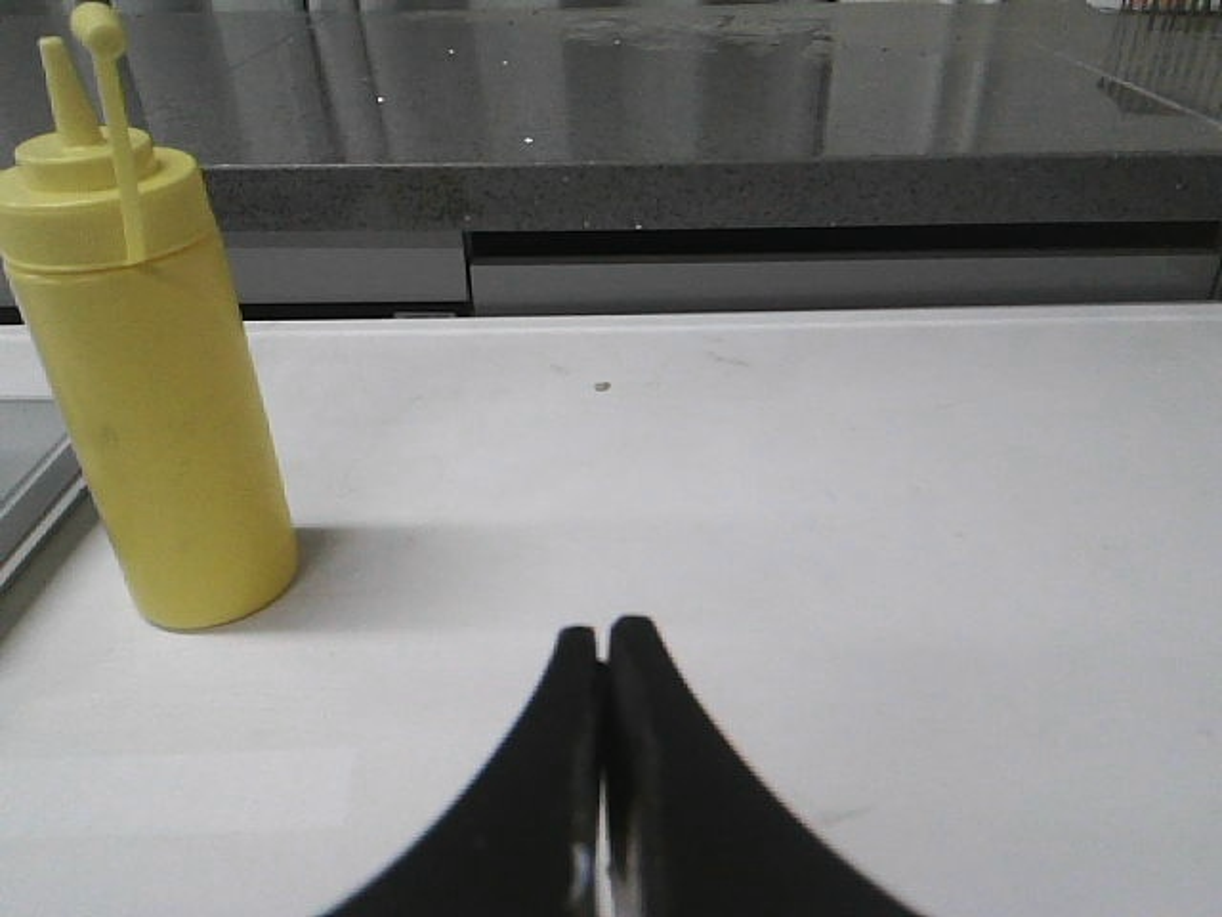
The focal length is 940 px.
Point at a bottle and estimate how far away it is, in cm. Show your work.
Position in the image: (165, 383)
Endpoints: (42, 39), (236, 620)
Span in pixels = sqrt((236 - 42)**2 + (620 - 39)**2) = 613 px
Real span ~ 19.8 cm
Depth = focal length * real span / span in pixels = 940 * 19.8 / 613 = 30.4 cm
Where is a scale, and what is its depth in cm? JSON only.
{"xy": [29, 497], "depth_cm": 36.7}
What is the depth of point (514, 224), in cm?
54.3
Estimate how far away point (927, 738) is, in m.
0.30
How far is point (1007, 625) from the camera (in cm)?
34.6
